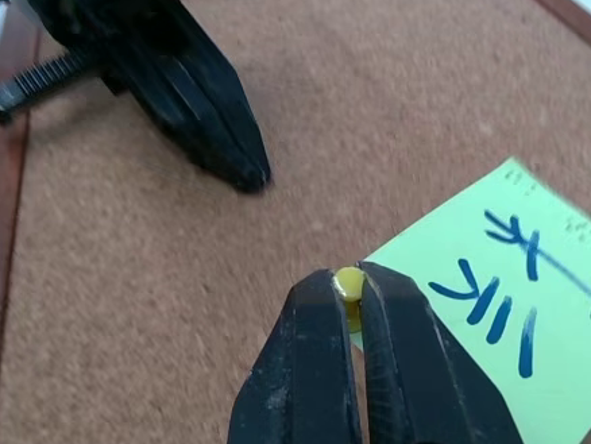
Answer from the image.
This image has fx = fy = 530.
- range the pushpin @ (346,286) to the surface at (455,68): 18.0 cm
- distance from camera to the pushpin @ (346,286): 9.5 cm
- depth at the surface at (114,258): 16.5 cm
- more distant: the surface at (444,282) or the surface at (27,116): the surface at (27,116)
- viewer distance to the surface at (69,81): 18.6 cm
